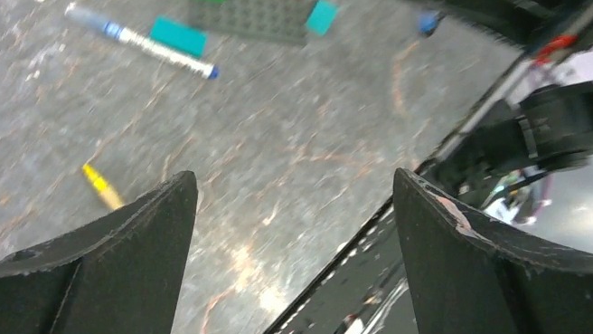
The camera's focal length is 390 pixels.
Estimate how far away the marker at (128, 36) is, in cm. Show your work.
Actual span ≈ 14.3 cm
Opposite edges: (67, 9), (217, 76)
Span in pixels = √((217 − 67)² + (76 − 9)²) = 164 px
Depth = focal length × actual span ÷ span in pixels = 390 × 14.3 ÷ 164 = 34.0 cm
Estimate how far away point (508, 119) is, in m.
0.488
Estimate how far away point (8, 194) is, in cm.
28.4
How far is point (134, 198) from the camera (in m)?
0.319
